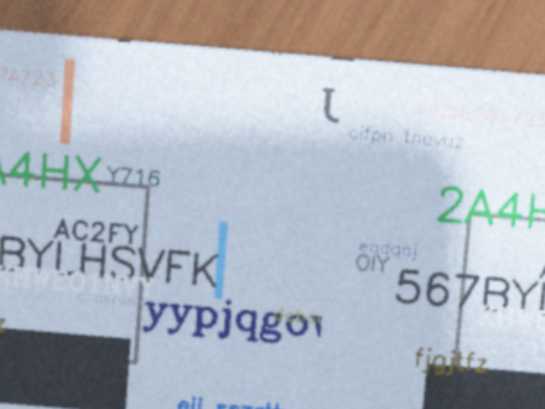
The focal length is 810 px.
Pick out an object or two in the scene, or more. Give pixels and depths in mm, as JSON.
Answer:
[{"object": "box", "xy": [289, 290], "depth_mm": 245}]

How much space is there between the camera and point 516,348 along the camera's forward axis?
0.799ft

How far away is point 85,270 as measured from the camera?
0.25 m

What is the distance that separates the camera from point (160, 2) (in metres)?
0.28

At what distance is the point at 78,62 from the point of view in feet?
0.80

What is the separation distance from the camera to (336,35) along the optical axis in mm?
283

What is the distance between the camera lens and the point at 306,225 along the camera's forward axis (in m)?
0.24

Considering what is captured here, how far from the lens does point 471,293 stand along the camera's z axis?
0.797 ft

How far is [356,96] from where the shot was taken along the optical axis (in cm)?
24.1
